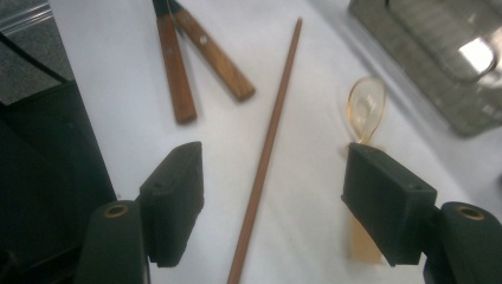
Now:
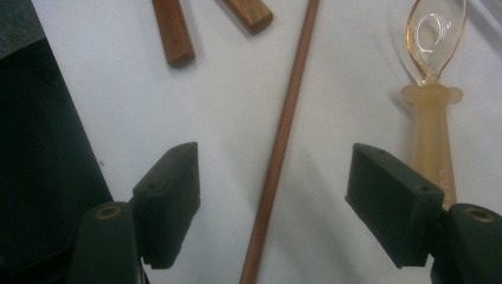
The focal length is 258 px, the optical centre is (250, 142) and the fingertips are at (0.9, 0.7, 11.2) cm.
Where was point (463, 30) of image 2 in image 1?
[384, 107]
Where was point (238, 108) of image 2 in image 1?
[228, 156]
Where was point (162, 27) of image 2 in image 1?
[173, 95]
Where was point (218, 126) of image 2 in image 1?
[212, 169]
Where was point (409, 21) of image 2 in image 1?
[349, 99]
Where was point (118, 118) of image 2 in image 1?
[135, 161]
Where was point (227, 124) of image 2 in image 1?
[219, 168]
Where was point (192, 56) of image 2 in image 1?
[195, 116]
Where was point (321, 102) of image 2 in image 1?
[289, 153]
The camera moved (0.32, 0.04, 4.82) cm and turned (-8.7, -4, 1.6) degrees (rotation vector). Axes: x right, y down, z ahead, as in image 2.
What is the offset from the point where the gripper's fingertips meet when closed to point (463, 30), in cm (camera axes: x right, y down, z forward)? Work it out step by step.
Same point in image 1: (384, 107)
Lens distortion: small
With the camera's turn undone = (384, 107) rotated by (8.7, 4, -1.6) degrees = (411, 59)
Shift in x = 411 − 463 = -52 px
Pixels from centre = 411 − 250 = 161 px
Depth = (focal length × move right − pixels from centre × move ahead) ÷ shift = (258 × 0.32 − 161 × 4.82) ÷ (-52) = (82.56 − 776.02) ÷ (-52) = -693.46 ÷ (-52) = 13.3 cm
Right of the camera = (x − centre x) × depth ÷ focal length = (463 − 250) × 13.3 ÷ 258 = 11.0 cm
Down from the camera = (y − centre y) × depth ÷ focal length = (30 − 142) × 13.3 ÷ 258 = -5.8 cm
Offset = (right, down, depth) − fingertips = (11.0, -5.8, 13.3) − (0.9, 0.7, 11.2) = (10.1, -6.5, 2.1) cm
Would closing now pinch that exact spot? no
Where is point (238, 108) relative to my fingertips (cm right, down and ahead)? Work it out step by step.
Same point in image 1: (228, 156)
Lens distortion: small
With the camera's turn undone = (228, 156) rotated by (8.7, 4, -1.6) degrees = (246, 117)
Shift in y = 117 − 108 = 9 px, too small to triangulate
Estimated depth ≈ 14.2 cm
Right of the camera = (x − centre x) × depth ÷ focal length = (238 − 250) × 14.2 ÷ 258 = -0.7 cm
Down from the camera = (y − centre y) × depth ÷ focal length = (108 − 142) × 14.2 ÷ 258 = -1.9 cm
Offset = (right, down, depth) − fingertips = (-0.7, -1.9, 14.2) − (0.9, 0.7, 11.2) = (-1.6, -2.6, 3.0) cm
Would closing now pinch that exact spot? no
